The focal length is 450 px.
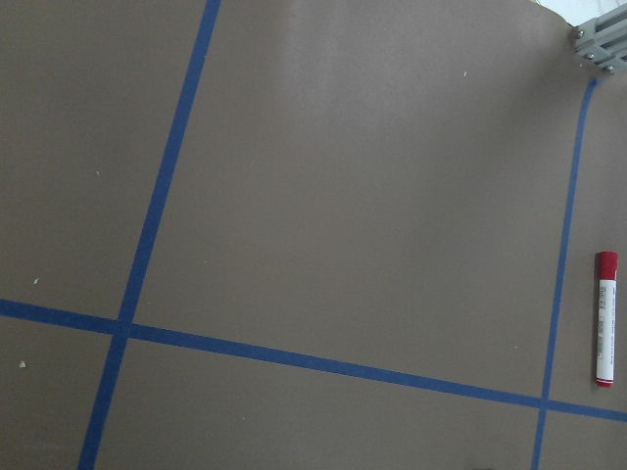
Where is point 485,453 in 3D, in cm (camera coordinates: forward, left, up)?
(43.0, -16.3, -20.6)

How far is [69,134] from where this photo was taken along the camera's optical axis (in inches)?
12.13

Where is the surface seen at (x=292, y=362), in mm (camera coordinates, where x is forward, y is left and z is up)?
(362, 17, -100)

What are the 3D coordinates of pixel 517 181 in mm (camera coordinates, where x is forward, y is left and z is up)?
(463, -208, 56)

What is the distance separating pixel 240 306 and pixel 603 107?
0.470m

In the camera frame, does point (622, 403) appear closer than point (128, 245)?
No

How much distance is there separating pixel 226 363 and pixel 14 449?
0.143 meters

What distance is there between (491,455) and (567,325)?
0.159 metres

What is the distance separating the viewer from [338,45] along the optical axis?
0.391 m

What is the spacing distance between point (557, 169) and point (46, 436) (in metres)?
0.517

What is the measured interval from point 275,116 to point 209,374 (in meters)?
0.207

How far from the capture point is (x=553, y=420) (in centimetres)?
46.6

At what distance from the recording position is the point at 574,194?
1.621 feet

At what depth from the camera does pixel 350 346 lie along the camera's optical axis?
1.252ft

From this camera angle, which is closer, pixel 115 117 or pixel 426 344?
pixel 115 117

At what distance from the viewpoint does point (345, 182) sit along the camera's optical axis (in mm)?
387

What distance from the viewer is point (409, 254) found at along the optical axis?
1.340 ft

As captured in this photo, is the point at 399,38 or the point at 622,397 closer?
the point at 399,38

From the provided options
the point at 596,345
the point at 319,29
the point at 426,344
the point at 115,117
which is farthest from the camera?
the point at 596,345

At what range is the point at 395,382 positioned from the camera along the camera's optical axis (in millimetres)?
396

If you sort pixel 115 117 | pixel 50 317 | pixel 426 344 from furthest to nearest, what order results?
pixel 426 344
pixel 115 117
pixel 50 317

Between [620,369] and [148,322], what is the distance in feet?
1.667

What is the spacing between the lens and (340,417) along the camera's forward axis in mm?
375
